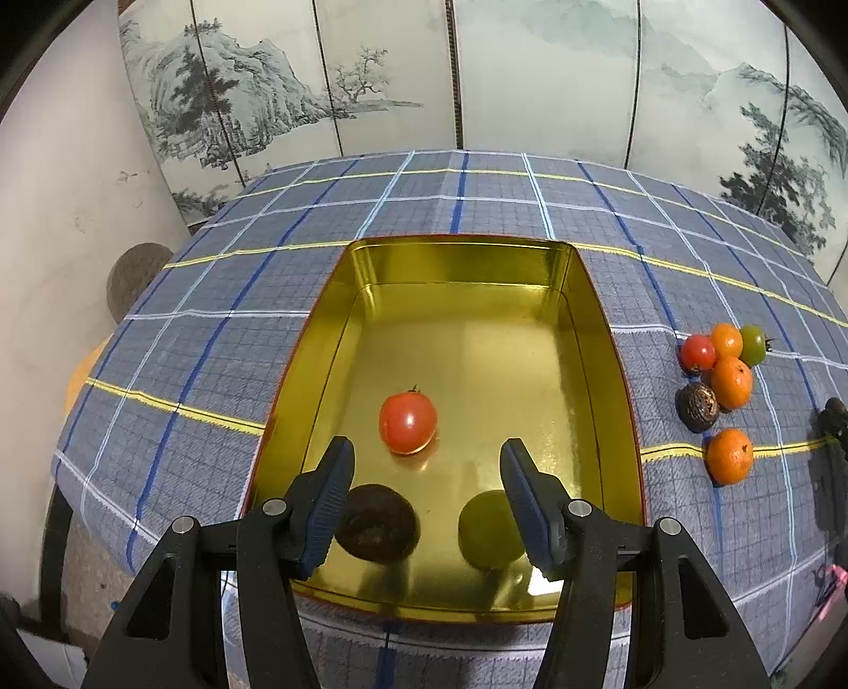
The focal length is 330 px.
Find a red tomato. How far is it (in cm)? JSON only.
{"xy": [407, 415], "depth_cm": 16.4}
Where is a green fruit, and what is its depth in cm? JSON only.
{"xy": [490, 539], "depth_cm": 12.3}
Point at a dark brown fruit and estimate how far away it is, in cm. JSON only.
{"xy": [378, 529], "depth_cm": 13.2}
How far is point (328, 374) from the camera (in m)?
0.212
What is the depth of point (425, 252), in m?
0.242
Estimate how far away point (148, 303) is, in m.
0.318
